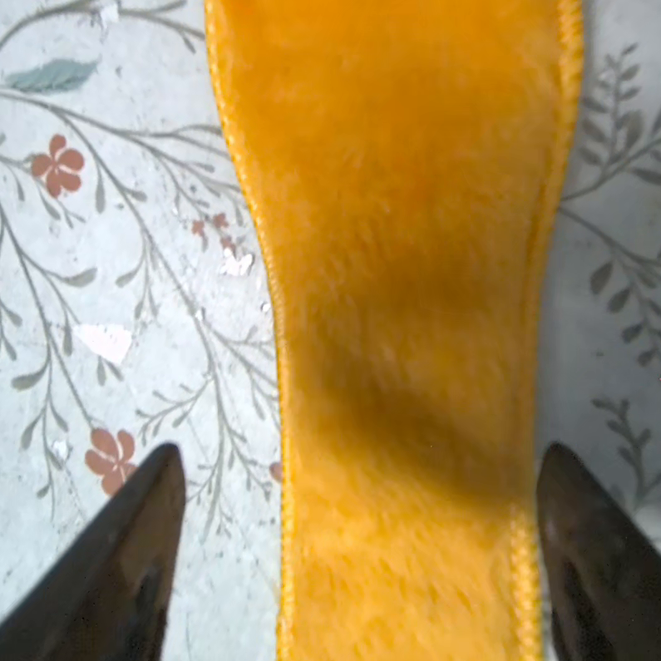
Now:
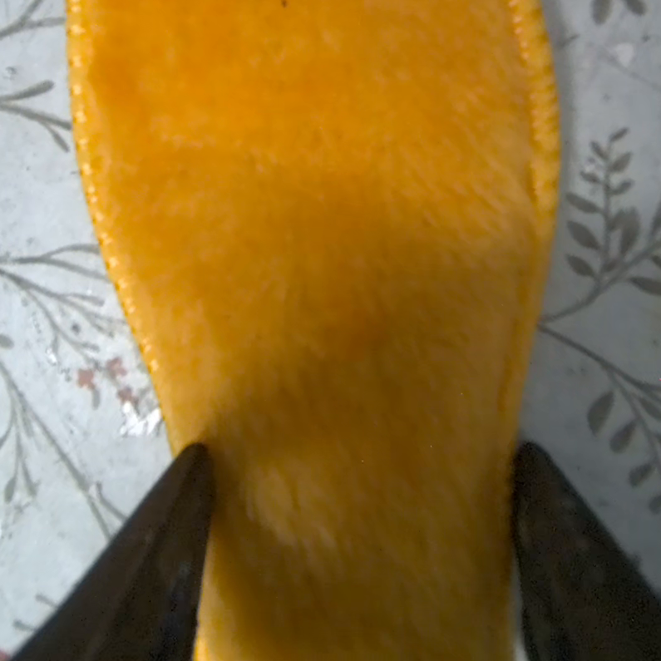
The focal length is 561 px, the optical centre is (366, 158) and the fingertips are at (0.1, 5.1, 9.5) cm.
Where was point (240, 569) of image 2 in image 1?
[320, 374]
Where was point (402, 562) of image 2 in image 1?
[444, 373]
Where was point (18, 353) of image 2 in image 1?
[150, 206]
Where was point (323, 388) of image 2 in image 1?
[388, 235]
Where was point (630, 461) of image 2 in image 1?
[624, 320]
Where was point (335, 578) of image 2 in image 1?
[393, 385]
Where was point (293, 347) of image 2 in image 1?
[365, 202]
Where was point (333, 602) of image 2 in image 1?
[391, 403]
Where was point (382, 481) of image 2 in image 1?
[431, 308]
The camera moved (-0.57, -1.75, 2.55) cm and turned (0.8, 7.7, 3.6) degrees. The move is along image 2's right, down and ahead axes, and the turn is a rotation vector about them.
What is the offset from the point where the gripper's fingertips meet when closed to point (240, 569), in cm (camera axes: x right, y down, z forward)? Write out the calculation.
Match in image 1: (320, 374)
Lens distortion: small
With the camera's turn undone = (320, 374) rotated by (-0.8, -7.7, -3.6) degrees = (257, 392)
Shift in y = 392 - 569 = -177 px
Pixels from centre = 392 - 158 = 234 px
Depth = (focal length × move down - pixels from centre × move ahead) / shift = (561 × (-1.75) - 234 × 2.55) / (-177) = (-981.75 - 596.7) / (-177) = -1578.45 / (-177) = 8.9 cm
Right of the camera ≈ -2.0 cm
Down from the camera ≈ 6.1 cm
Offset = (right, down, depth) - fingertips = (-2.0, 6.1, 8.9) - (0.1, 5.1, 9.5) = (-2.1, 1.0, -0.6) cm
Between the fingers? maybe
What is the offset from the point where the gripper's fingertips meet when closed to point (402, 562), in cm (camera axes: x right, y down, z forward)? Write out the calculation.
Match in image 1: (444, 373)
Lens distortion: small
With the camera's turn undone = (444, 373) rotated by (-0.8, -7.7, -3.6) degrees = (382, 377)
Shift in y = 377 - 562 = -185 px
Pixels from centre = 377 - 158 = 219 px
Depth = (focal length × move down - pixels from centre × move ahead) / shift = (561 × (-1.75) - 219 × 2.55) / (-185) = (-981.75 - 558.45) / (-185) = -1540.2 / (-185) = 8.3 cm
Right of the camera ≈ 0.5 cm
Down from the camera ≈ 5.6 cm
Offset = (right, down, depth) - fingertips = (0.5, 5.6, 8.3) - (0.1, 5.1, 9.5) = (0.4, 0.5, -1.2) cm
Between the fingers? yes
